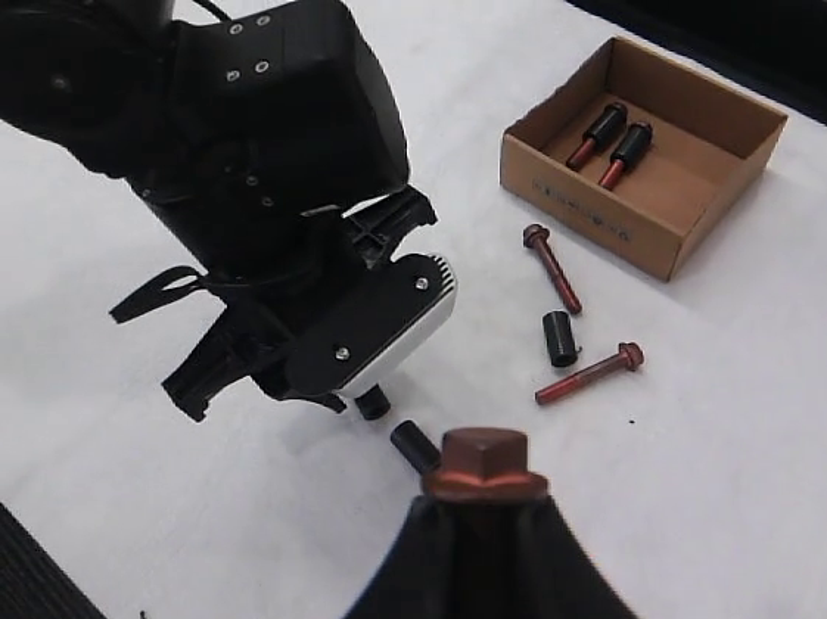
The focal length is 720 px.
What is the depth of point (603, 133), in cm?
54.9
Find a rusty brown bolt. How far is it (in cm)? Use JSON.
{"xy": [485, 462], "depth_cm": 10.5}
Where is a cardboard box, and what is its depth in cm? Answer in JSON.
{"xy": [590, 199], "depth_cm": 48.8}
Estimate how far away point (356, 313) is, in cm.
29.3
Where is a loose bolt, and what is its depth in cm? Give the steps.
Location: (553, 268)
Edges: (530, 224), (568, 311)
Apparent size = sqrt((568 - 530)^2 + (311 - 224)^2) = 95 px
True size ≈ 6.7 cm
Distance from the camera = focal length * true size / apparent size = 720 * 6.7 / 95 = 50.8 cm
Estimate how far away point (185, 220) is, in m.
0.262
